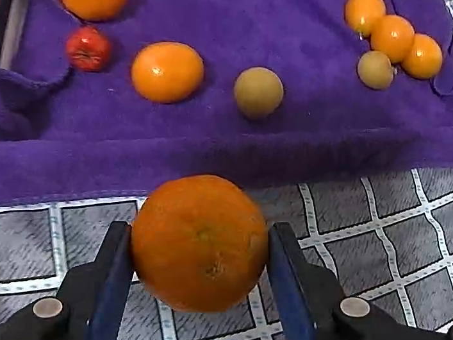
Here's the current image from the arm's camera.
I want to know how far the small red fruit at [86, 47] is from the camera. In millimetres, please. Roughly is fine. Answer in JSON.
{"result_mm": 195}
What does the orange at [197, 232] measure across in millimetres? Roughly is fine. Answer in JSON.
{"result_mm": 39}
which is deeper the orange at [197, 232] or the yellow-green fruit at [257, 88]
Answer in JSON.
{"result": "yellow-green fruit"}
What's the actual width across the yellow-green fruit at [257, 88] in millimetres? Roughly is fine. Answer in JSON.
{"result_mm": 26}
